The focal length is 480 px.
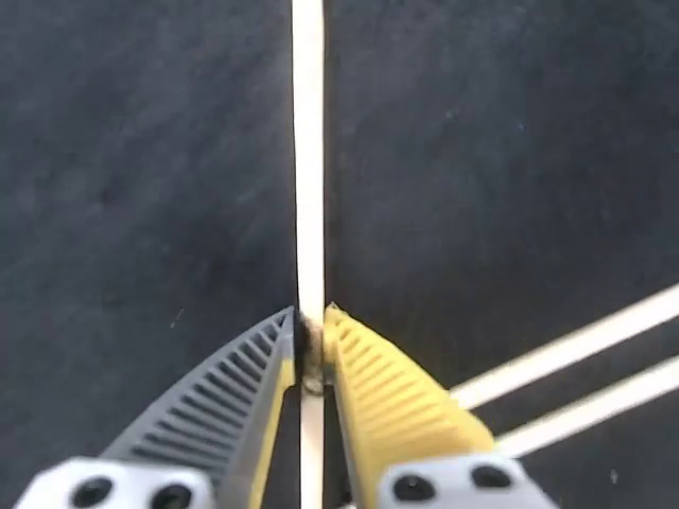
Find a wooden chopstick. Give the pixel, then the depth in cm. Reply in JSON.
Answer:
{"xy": [307, 158], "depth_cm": 10.9}

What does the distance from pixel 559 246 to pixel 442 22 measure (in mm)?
60

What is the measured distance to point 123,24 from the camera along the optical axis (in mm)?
97

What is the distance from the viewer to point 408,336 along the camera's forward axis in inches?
5.06

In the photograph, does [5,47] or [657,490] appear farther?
[657,490]

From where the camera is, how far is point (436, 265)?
4.74 inches

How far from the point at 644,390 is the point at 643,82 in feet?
0.28

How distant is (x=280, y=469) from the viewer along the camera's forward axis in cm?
14.1

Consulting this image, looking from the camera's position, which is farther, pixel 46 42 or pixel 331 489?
pixel 331 489

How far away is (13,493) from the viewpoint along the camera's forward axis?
5.80 inches

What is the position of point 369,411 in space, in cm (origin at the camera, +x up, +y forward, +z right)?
(-3.2, 9.6, 0.6)

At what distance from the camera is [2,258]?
0.12 m

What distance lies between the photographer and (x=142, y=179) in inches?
4.31

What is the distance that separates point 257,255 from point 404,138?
0.04 metres

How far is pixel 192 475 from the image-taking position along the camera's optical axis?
0.07 metres

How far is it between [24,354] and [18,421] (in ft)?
0.08

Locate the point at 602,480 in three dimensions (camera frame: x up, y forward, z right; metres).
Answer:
(-0.072, 0.151, 0.083)
